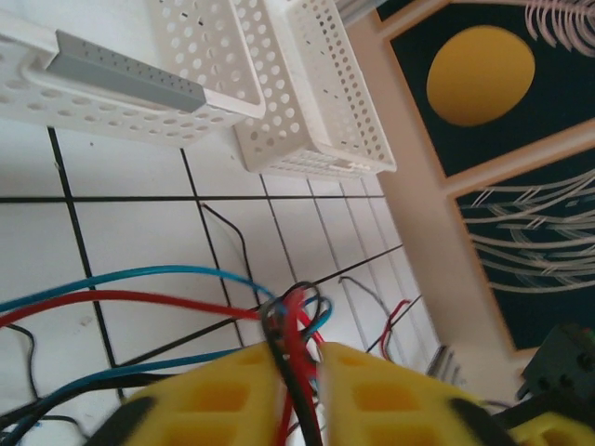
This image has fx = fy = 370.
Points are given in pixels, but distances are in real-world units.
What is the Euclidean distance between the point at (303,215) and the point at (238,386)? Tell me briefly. About 0.363 metres apart.
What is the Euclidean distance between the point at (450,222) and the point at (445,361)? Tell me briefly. About 0.265 metres apart.
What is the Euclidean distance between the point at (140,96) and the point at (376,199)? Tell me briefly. About 0.535 metres apart.
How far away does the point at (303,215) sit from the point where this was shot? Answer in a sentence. It's about 0.430 metres away.
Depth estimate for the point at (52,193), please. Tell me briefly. Approximately 0.204 metres.
